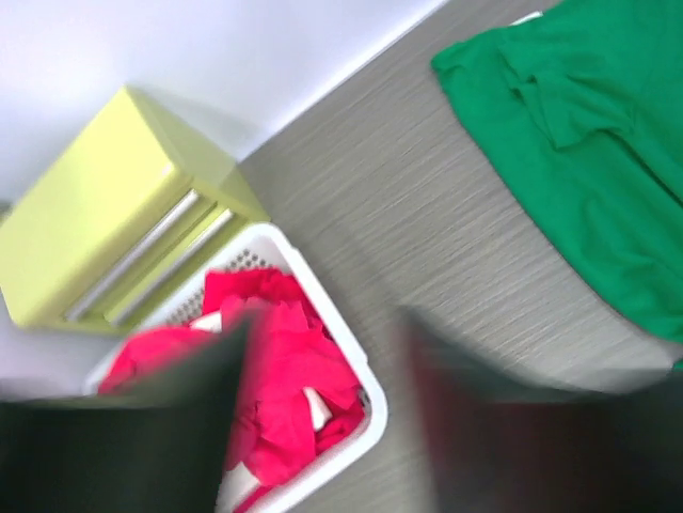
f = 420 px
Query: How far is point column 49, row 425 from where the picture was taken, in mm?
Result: ~45 mm
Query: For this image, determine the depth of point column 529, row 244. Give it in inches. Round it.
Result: ~17 in
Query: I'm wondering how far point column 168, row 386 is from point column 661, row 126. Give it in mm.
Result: ~497 mm
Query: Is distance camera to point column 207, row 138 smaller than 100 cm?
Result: yep
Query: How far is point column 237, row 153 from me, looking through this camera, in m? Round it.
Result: ~0.65 m
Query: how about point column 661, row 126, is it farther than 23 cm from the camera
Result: yep
